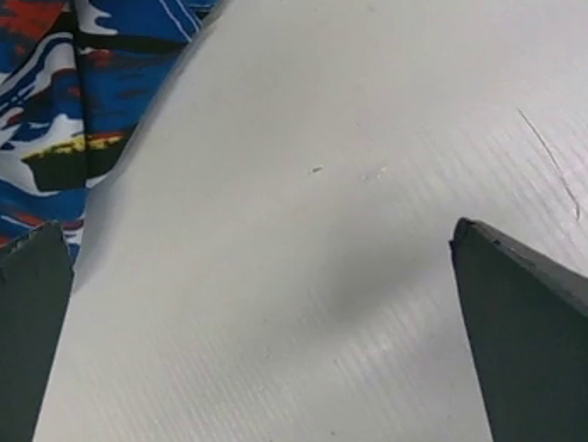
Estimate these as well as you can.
- Point (x=165, y=170) — depth?
A) 0.567 m
B) 0.311 m
- B
- Not the pixel distance, the real one: how far is point (x=106, y=31) from point (x=165, y=170)?
A) 0.070 m
B) 0.141 m
- A
- Can you tell how far point (x=163, y=432) is from the camera?
A) 0.153 m
B) 0.308 m
C) 0.076 m
- B
- Which one is closer up, point (x=106, y=209) or point (x=106, y=31)?
A) point (x=106, y=209)
B) point (x=106, y=31)
- B
